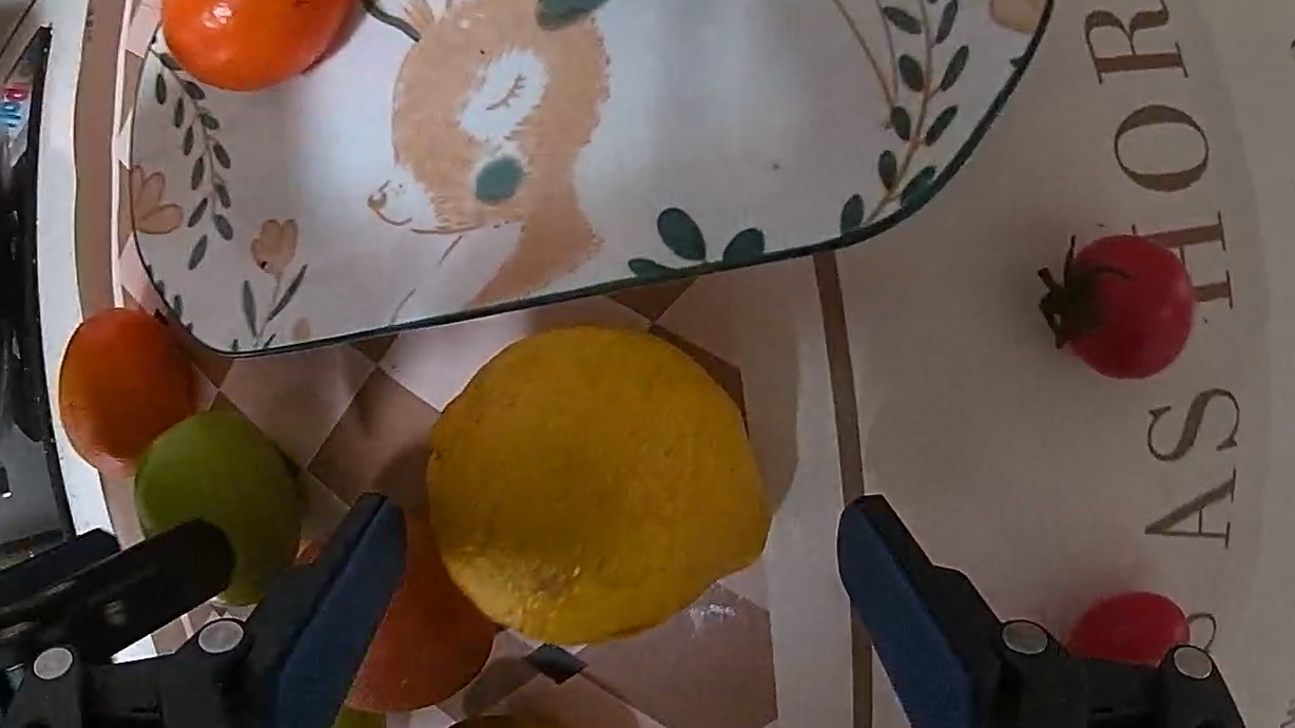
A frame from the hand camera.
<question>If the gripper fingers can only open to 20 millimeters, is the large lemon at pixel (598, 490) narrow enough to fit between them?</question>
<answer>no</answer>
<question>Looking through the camera, how would the large lemon at pixel (598, 490) have to move, left/right, up/down and forward/back, to end up at the decorated tray at pixel (761, 80)? I need it in mm. Positive means right and down and forward.</question>
<answer>[33, -77, 30]</answer>
